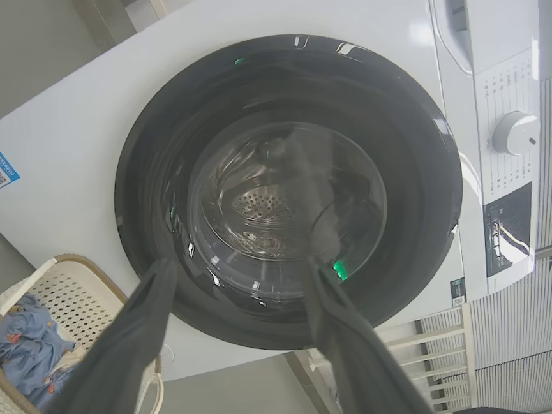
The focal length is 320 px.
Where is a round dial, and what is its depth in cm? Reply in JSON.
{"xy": [515, 133], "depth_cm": 40.2}
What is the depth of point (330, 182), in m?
0.47
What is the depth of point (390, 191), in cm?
44.1
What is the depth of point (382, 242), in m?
0.47
